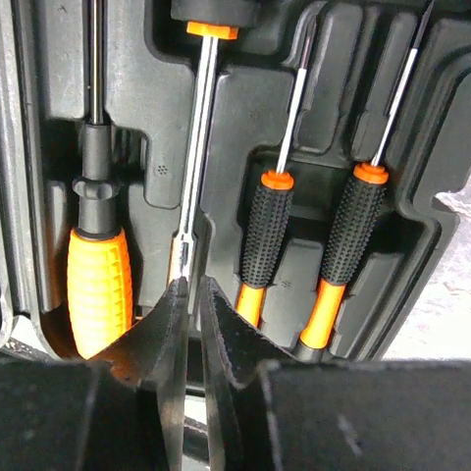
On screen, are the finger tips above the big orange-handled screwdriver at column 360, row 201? No
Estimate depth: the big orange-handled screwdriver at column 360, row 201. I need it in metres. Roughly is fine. About 0.14 meters
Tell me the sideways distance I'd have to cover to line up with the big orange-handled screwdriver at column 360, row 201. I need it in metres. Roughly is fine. Right: 0.06 meters
